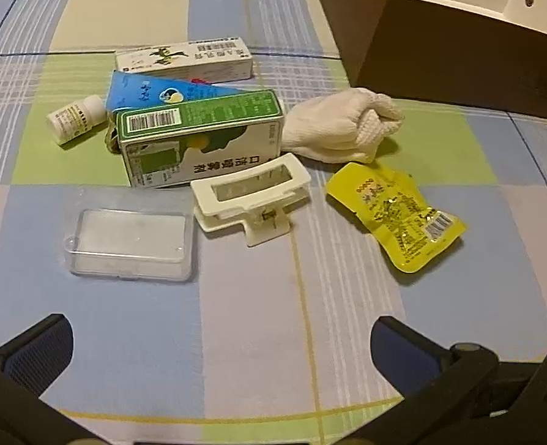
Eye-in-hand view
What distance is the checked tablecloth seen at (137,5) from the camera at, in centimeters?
Approximately 47 centimeters
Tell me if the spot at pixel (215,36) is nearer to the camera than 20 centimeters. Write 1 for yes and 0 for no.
0
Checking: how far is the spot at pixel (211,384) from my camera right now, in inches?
Approximately 11 inches
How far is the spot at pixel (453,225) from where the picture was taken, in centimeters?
Approximately 34 centimeters
